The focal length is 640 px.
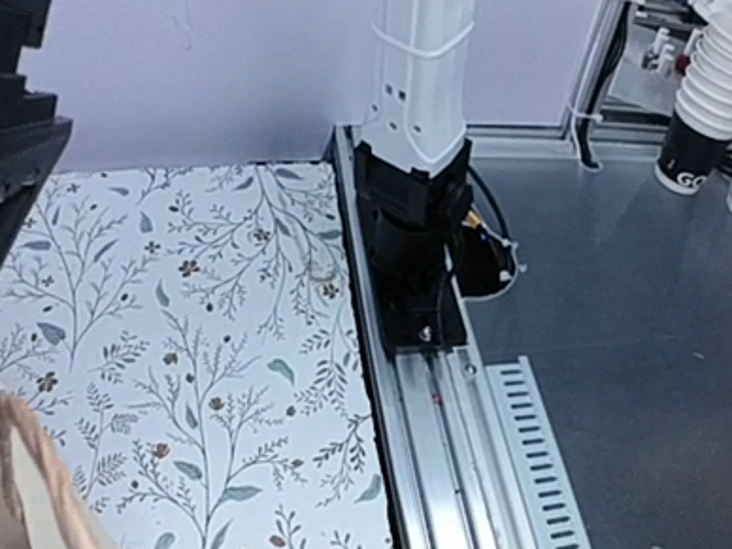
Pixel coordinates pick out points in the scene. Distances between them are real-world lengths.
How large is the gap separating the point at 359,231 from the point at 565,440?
0.269 metres

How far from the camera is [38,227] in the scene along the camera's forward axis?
1.907 feet

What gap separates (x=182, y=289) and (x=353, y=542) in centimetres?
26.3

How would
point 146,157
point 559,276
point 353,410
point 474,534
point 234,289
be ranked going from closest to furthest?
1. point 474,534
2. point 353,410
3. point 234,289
4. point 559,276
5. point 146,157

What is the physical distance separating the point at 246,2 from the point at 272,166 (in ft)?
0.570

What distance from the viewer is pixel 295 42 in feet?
2.092

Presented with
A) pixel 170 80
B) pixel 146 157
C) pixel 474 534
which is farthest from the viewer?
pixel 146 157

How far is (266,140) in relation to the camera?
0.721 metres

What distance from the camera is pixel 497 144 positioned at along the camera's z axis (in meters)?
0.731

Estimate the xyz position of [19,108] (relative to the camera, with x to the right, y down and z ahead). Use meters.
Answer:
(-0.063, -0.029, 0.103)

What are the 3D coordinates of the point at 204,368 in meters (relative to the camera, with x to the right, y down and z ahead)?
(-0.127, 0.074, 0.492)

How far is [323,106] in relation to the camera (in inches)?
27.59

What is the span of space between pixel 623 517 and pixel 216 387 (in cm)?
32.3

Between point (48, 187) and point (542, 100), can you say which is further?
point (542, 100)

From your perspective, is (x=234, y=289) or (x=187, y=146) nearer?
(x=234, y=289)

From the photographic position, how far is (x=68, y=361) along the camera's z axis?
1.585ft

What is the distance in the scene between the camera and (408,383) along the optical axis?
1.636 ft

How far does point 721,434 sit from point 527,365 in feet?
0.603

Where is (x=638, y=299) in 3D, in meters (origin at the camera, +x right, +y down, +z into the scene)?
(0.262, 0.024, 0.581)

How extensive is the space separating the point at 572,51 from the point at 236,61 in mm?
374

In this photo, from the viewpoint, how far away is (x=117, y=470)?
1.401 feet

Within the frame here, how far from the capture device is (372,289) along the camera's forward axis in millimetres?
556

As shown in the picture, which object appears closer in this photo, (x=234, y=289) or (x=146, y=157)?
(x=234, y=289)
